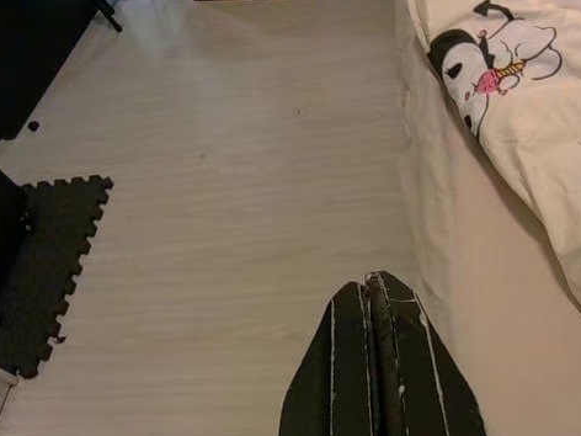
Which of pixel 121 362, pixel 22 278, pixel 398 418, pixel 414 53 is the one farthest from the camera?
pixel 22 278

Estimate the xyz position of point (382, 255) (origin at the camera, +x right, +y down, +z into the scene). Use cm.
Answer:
(18.8, 7.7, 100.8)

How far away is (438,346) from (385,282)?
0.061 feet

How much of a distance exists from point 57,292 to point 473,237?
968mm

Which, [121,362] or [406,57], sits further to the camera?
[121,362]

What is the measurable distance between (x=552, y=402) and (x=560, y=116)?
27.3 centimetres

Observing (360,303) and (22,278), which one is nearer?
(360,303)

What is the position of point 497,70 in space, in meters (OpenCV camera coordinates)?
(0.225, -0.159, 0.534)

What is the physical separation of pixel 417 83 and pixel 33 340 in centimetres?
93.1

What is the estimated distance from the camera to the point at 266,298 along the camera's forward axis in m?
1.020

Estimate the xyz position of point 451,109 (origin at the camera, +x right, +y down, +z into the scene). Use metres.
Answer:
(0.210, -0.141, 0.645)

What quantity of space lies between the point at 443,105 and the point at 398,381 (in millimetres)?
629

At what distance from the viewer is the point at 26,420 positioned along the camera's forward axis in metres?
0.999

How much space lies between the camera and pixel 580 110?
47.0 centimetres

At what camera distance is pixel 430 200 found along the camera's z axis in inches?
23.68

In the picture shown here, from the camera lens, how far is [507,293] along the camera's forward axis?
1.596 feet

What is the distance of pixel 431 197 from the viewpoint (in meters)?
0.601

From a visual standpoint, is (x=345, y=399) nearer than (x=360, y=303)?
Yes

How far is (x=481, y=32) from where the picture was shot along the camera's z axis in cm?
56.3

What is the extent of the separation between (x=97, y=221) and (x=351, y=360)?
130.8 cm

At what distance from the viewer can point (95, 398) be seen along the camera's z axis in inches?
38.90

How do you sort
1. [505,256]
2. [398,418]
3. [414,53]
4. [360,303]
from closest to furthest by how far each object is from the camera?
[398,418] < [360,303] < [505,256] < [414,53]

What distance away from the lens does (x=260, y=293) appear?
1.034 m
